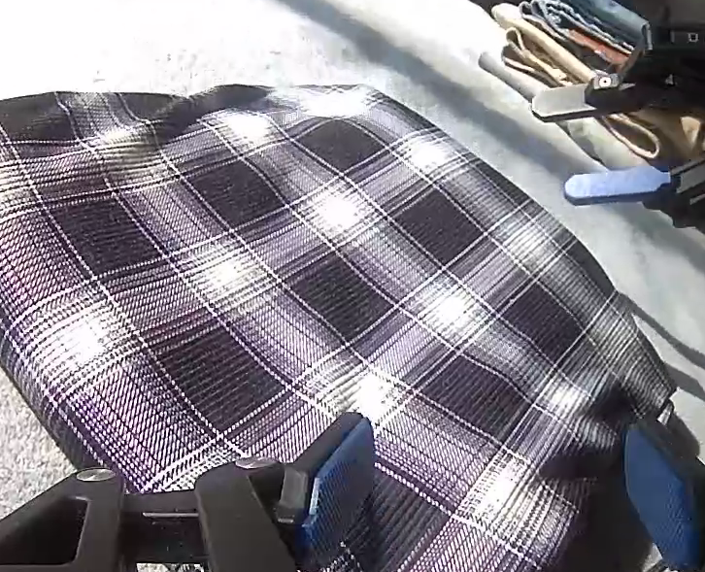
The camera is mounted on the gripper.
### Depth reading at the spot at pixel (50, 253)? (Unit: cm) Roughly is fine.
21 centimetres

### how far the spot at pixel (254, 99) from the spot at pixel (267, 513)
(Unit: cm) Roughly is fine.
27 centimetres

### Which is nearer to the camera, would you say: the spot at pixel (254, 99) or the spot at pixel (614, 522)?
the spot at pixel (614, 522)

